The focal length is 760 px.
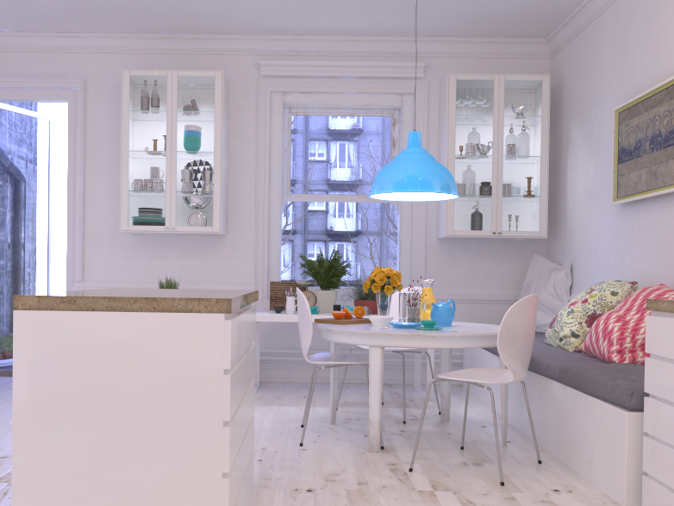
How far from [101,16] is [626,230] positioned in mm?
4235

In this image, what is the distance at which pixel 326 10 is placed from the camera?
19.4ft

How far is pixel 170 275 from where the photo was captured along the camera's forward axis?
21.3ft

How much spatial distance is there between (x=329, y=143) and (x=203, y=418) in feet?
15.5

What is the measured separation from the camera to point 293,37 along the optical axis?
257 inches

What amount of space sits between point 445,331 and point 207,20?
11.5 feet

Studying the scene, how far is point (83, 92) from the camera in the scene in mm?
6464

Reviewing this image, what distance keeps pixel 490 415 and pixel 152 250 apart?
3.17 metres

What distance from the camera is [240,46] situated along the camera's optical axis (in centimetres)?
656

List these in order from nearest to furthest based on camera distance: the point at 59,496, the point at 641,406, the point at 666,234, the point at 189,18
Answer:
the point at 59,496 < the point at 641,406 < the point at 666,234 < the point at 189,18

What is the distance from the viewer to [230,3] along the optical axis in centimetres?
577

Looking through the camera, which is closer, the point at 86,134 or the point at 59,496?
the point at 59,496

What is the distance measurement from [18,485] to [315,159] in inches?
189

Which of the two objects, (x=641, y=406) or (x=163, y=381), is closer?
(x=163, y=381)

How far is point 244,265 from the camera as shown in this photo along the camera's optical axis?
652cm

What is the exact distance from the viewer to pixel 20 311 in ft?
7.35

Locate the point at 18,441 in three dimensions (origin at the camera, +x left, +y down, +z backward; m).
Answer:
(0.95, 0.56, -2.23)

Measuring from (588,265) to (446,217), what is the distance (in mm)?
1154

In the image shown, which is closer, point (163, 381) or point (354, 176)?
point (163, 381)

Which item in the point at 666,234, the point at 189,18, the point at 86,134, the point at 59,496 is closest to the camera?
the point at 59,496

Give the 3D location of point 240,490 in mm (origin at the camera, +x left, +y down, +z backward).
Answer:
(341, 843, -2667)

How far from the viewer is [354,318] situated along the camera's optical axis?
4642mm

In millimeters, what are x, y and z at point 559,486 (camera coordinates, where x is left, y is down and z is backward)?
(-980, 1029, -3373)
